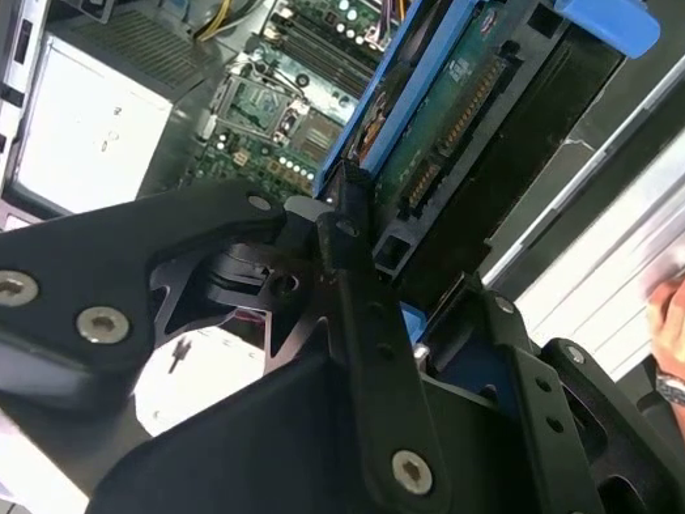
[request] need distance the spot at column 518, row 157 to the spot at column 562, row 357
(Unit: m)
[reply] 0.047 meters
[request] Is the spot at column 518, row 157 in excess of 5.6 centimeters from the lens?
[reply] yes
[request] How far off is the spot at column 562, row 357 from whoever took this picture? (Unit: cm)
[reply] 11.7 centimeters
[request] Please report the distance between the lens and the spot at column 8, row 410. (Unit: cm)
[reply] 6.7 centimeters
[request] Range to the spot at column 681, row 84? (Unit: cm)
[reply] 27.1 centimeters
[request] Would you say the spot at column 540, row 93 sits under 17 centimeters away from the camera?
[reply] yes
